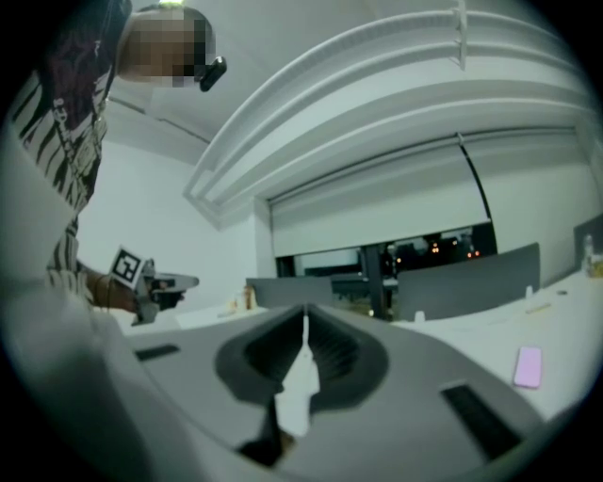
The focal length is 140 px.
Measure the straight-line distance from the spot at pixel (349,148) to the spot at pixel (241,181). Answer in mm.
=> 1133 mm
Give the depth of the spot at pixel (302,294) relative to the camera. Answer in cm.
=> 83.4 cm
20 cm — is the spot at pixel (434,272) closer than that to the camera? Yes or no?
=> no
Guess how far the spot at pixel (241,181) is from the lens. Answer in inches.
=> 55.2 in
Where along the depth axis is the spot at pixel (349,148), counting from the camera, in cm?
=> 82.0 cm
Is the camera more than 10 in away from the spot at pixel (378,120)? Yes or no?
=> yes
